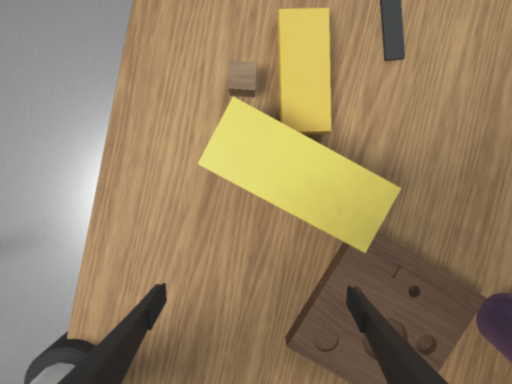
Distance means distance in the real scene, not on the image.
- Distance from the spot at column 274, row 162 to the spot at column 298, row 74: 12 centimeters
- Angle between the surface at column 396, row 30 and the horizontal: 0°
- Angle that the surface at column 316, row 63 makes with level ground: 0°
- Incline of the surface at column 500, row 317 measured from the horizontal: 82°
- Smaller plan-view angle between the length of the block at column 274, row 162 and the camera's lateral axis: 28°
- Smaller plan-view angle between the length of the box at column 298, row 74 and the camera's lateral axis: 88°
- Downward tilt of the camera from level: 87°
